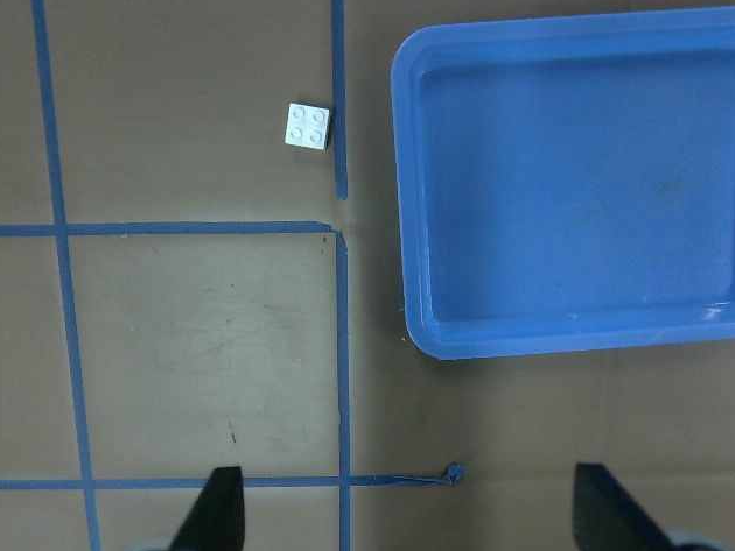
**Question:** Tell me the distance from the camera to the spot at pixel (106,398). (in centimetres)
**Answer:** 49

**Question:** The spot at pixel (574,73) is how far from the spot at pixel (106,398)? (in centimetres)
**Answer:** 49

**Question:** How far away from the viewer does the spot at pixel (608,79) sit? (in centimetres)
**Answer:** 44

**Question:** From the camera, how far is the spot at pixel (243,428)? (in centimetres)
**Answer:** 50

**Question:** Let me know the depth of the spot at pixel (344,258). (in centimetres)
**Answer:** 47

